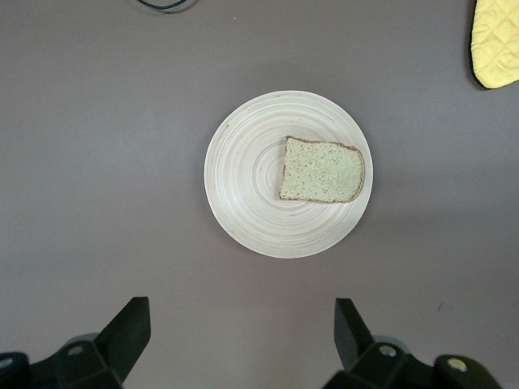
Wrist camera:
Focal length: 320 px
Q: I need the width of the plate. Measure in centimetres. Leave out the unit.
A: 30.2
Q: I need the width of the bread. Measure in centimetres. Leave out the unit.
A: 14.3
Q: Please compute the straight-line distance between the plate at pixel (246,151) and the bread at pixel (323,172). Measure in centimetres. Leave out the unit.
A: 14.7
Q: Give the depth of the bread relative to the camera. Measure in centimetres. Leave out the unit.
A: 56.8
